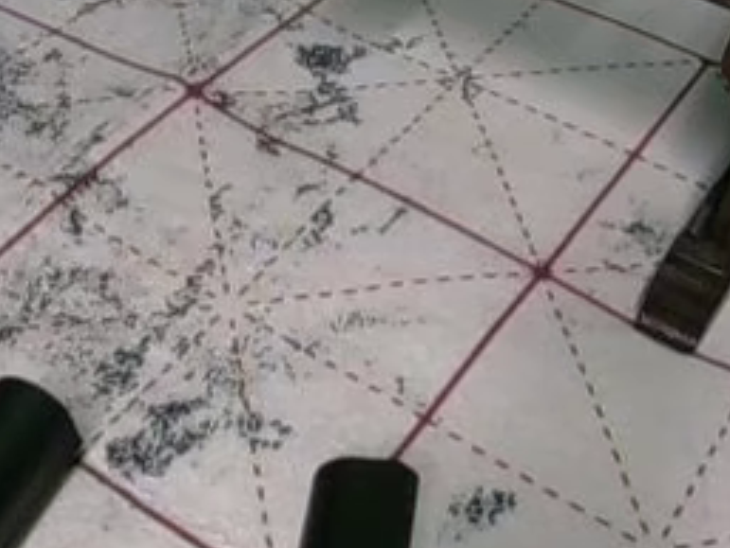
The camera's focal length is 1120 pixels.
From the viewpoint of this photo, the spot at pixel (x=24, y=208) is 25.7 cm away.
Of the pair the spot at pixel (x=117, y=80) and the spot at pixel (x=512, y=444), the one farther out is the spot at pixel (x=117, y=80).
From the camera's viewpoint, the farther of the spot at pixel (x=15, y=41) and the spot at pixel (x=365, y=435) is the spot at pixel (x=15, y=41).
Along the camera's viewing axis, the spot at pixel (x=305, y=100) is 29.4 cm out.
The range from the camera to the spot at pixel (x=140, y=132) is 27.8 cm.
